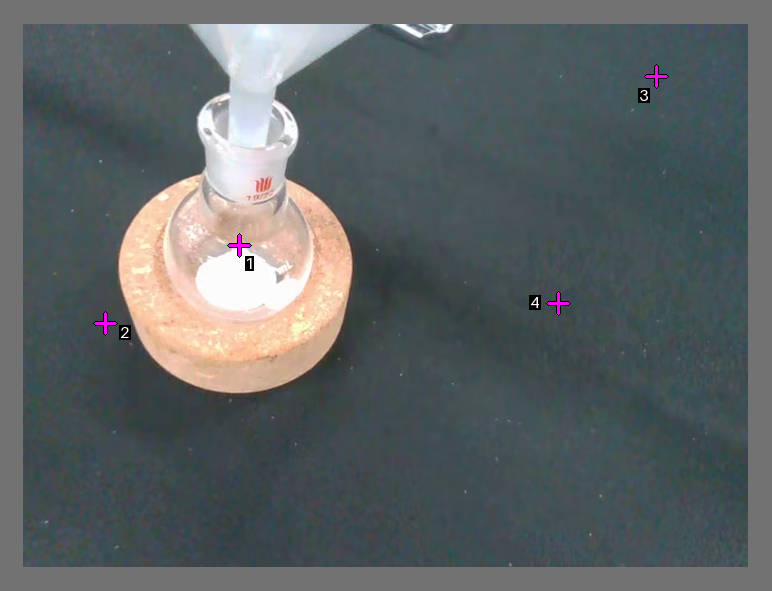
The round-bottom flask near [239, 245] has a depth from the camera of 0.22 m.
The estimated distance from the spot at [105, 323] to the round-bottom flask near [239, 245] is 0.07 m.
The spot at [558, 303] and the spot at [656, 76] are 0.16 m apart.
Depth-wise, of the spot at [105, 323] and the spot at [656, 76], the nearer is the spot at [105, 323].
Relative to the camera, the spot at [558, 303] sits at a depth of 0.29 m.
